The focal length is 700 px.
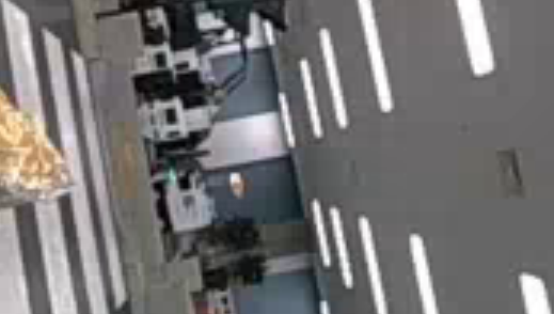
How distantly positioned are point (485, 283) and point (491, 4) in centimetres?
197.1

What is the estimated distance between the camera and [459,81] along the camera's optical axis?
4.685 metres

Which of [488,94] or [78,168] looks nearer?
[488,94]

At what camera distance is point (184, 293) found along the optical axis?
664.3 centimetres

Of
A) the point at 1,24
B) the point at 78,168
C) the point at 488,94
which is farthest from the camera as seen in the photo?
the point at 78,168

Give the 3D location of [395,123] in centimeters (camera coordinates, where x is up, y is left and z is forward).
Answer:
(30.8, -101.6, 639.2)

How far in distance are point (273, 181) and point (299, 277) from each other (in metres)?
1.955

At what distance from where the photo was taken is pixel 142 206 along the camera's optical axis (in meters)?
7.154

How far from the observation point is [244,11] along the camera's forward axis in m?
6.597

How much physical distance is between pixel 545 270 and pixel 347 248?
619.6cm

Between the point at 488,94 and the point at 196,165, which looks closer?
the point at 488,94

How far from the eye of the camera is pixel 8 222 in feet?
10.925

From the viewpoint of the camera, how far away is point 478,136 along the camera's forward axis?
4558mm

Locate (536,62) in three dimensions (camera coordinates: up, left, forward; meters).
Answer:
(0.469, -1.243, 3.606)

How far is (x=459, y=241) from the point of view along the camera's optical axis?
5.359m

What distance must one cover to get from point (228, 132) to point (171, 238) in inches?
195.10

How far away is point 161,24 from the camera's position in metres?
9.021

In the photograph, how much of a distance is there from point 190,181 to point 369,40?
370.2cm

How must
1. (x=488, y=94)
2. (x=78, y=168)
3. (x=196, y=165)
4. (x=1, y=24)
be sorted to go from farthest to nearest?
(x=196, y=165), (x=78, y=168), (x=488, y=94), (x=1, y=24)

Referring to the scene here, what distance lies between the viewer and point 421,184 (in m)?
6.047

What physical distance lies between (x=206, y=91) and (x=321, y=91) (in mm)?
1627

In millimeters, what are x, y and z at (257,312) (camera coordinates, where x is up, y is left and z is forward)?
(-3068, 435, 14068)
